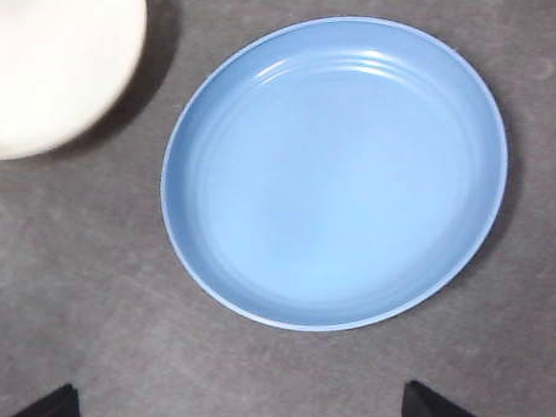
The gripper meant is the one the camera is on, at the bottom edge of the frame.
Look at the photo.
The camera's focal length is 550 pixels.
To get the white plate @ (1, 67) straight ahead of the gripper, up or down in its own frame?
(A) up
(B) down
A
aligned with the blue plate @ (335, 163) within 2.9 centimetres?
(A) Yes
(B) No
B
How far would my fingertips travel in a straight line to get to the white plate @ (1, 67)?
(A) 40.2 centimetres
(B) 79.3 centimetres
A
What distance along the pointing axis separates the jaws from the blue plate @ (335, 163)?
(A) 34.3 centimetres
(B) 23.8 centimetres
B
